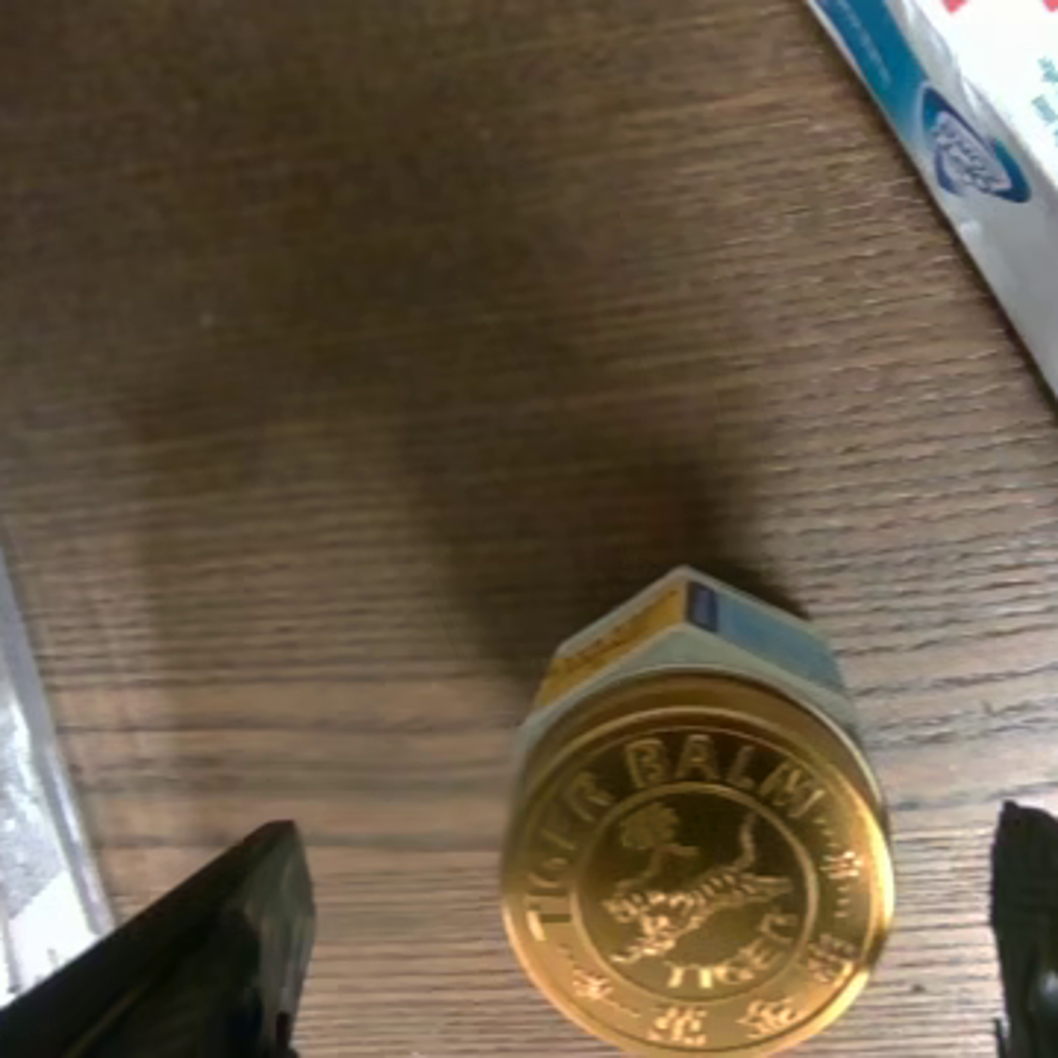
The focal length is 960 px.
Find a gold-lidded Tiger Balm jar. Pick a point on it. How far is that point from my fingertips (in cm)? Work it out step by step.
Where the fingertips would meet: pixel (609, 876), depth ≈ 9.5 cm
Gold-lidded Tiger Balm jar: pixel (695, 850), depth ≈ 9.1 cm
Forward = object depth − fingertip depth = 9.1 − 9.5 = -0.4 cm
Right of the fingertips ≈ 0.8 cm
Down from the fingertips ≈ -0.4 cm
Distance = √(forward² + right² + down²) = √((-0.4)² + 0.8² + (-0.4)²) = 1.0 cm
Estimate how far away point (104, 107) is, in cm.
13.6
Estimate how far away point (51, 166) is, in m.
0.138
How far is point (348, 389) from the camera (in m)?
0.140
